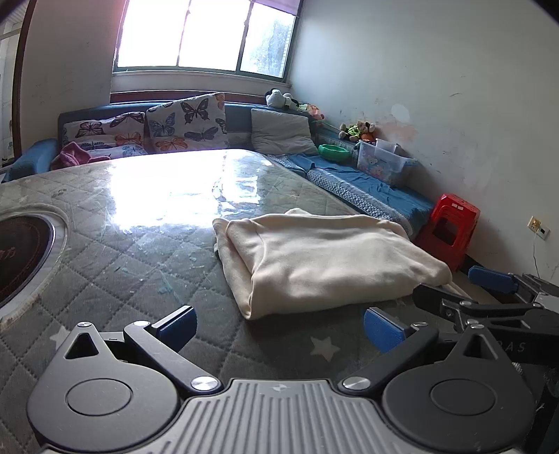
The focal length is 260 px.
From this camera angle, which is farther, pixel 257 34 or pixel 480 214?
pixel 257 34

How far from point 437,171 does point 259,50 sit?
240.8 cm

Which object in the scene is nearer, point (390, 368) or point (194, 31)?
point (390, 368)

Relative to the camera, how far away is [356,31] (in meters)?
1.996

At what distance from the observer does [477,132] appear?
1.405m

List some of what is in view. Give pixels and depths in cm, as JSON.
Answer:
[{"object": "cream garment", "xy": [329, 258], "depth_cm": 25.8}, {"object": "quilted worktop", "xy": [132, 265], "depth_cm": 23.1}]

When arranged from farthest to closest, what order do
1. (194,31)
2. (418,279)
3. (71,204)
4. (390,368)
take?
(194,31) → (71,204) → (418,279) → (390,368)

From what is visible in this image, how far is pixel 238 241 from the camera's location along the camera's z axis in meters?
0.272

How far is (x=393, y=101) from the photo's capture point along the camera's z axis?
1.944m

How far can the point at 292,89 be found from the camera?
294.3 cm

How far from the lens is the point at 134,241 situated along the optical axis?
0.872 ft

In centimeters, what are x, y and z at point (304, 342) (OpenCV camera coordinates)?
(2.0, 9.2, 19.4)

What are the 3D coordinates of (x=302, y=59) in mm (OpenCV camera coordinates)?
(274, -2061, 2704)

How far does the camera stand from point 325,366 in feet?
0.578

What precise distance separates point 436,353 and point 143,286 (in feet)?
0.753

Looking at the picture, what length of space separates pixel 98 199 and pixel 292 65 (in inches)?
128.01

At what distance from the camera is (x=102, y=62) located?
4.244 ft

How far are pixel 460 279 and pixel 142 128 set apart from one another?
2551 millimetres
